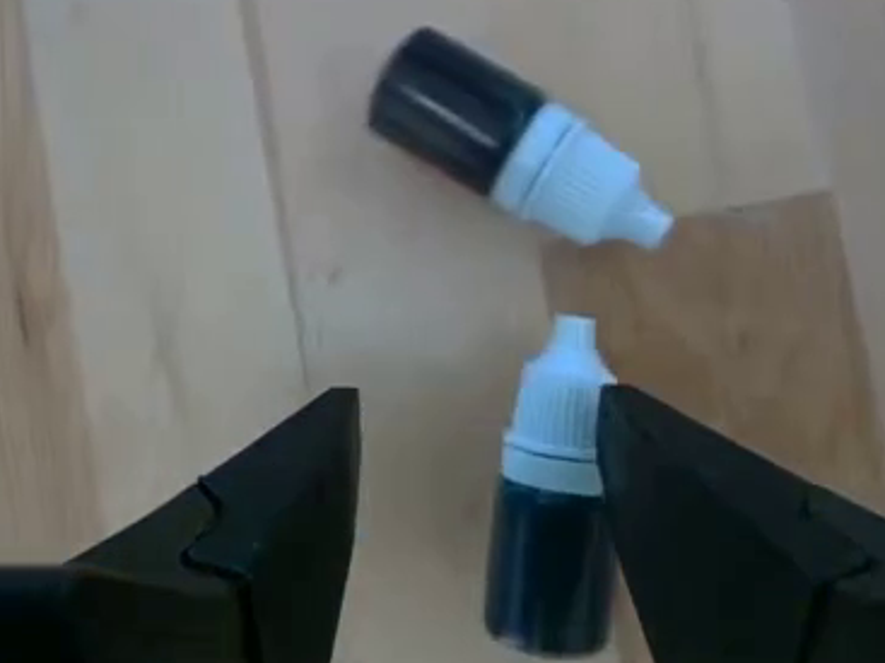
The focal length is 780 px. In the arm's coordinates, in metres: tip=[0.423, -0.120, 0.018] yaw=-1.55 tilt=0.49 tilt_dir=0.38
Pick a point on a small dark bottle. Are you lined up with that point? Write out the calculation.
Small dark bottle: pixel (548, 548)
Where the gripper would land: (497, 418)
Gap right in the picture: about 0.009 m
Gap up in the picture: about -0.017 m
Picture right, in the arm's axes = (cos(yaw), sin(yaw)) = (cos(-1.55), sin(-1.55)) = (0.021, -1.000)
Picture up, in the arm's axes = (-sin(yaw), cos(yaw)) = (1.000, 0.021)
Move = gap right * picture right + gap up * picture up = 0.009 * (0.021, -1.000) + (-0.017) * (1.000, 0.021) = (-0.017, -0.009) m
Goal = tip + move = (0.423, -0.120) + (-0.017, -0.009) = (0.406, -0.129) m
Length of the move = sqrt((-0.017)^2 + (-0.009)^2) = 0.019 m
Lined up (within 0.02 m)? 0.019 < 0.02, so yes
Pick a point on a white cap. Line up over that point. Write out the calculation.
White cap: pixel (548, 439)
Where the gripper would land: (497, 418)
Gap right in the picture: about 0.009 m
Gap up in the picture: about -0.002 m
Picture right, in the arm's axes = (cos(yaw), sin(yaw)) = (cos(-1.55), sin(-1.55)) = (0.021, -1.000)
Picture up, in the arm's axes = (-sin(yaw), cos(yaw)) = (1.000, 0.021)
Move = gap right * picture right + gap up * picture up = 0.009 * (0.021, -1.000) + (-0.002) * (1.000, 0.021) = (-0.002, -0.009) m
Goal = tip + move = (0.423, -0.120) + (-0.002, -0.009) = (0.421, -0.129) m
Length of the move = sqrt((-0.002)^2 + (-0.009)^2) = 0.009 m
Lined up already (within 0.02 m)? 0.009 < 0.02, so yes
